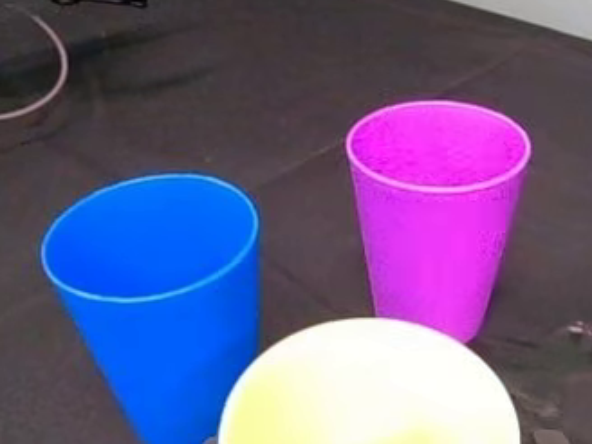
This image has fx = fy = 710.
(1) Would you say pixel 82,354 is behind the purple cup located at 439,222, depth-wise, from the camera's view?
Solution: Yes
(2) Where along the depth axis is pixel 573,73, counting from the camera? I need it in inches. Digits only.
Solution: 18.6
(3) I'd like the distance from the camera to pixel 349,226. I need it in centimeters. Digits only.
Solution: 34.9
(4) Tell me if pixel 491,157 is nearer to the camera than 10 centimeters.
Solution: No
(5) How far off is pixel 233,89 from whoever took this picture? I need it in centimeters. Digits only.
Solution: 48.6
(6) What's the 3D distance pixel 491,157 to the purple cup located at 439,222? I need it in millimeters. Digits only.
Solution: 54
